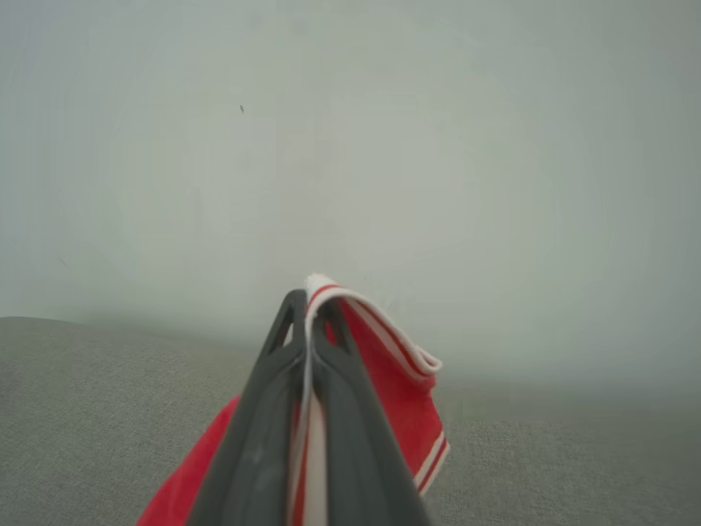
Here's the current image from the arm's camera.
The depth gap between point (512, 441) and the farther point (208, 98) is 13.2 cm.
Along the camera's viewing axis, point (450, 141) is 36.1 cm out.
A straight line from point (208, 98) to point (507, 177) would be 32.3 cm long.
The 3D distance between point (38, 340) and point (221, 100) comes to 33.1 cm.
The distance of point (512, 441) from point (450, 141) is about 26.8 cm.
